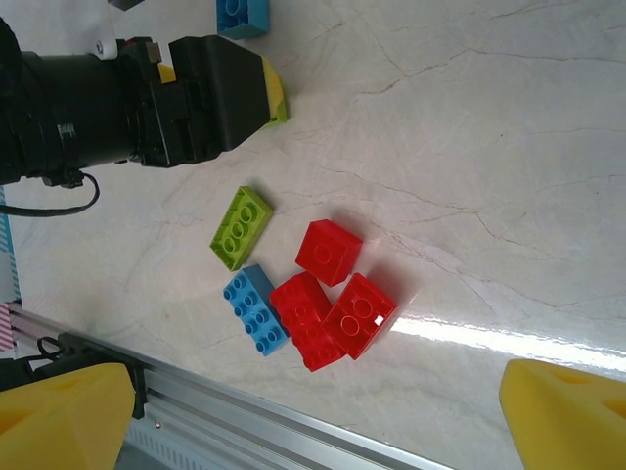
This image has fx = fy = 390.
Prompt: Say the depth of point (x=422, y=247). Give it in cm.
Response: 23.1 cm from the camera.

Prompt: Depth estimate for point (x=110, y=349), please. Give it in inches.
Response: 18.6 in.

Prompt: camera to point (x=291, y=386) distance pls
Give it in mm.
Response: Depth: 308 mm.

